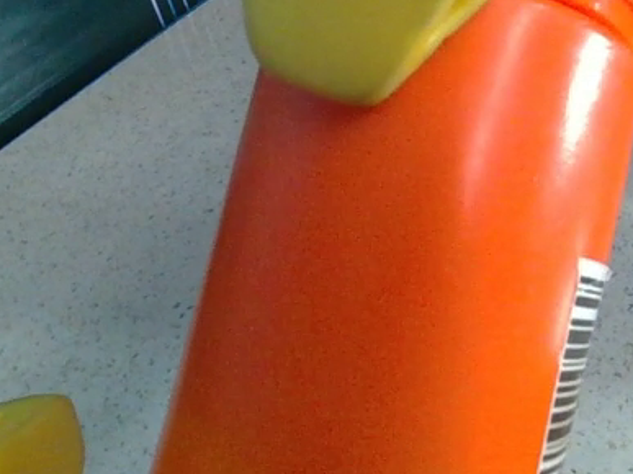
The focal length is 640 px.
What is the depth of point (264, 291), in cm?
6.7
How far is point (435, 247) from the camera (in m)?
0.063
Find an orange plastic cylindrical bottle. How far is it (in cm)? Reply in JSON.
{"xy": [370, 419], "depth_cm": 6.3}
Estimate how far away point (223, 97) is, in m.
0.529
